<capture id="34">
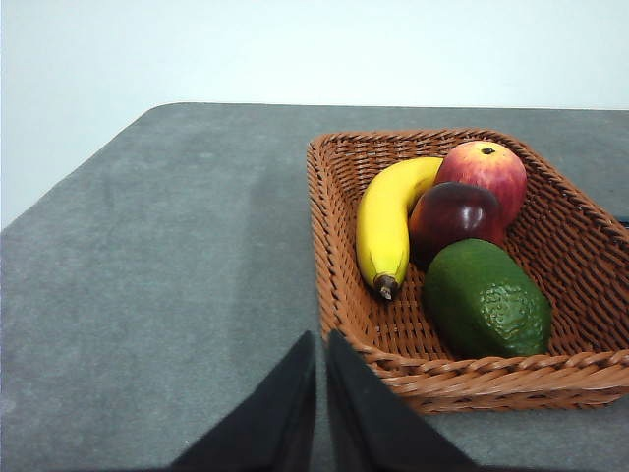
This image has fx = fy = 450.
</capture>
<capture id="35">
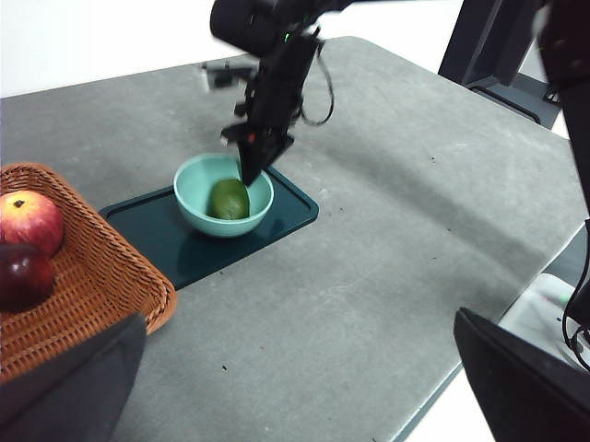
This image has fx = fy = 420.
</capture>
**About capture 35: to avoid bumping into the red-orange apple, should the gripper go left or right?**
right

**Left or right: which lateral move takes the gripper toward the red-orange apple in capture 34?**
right

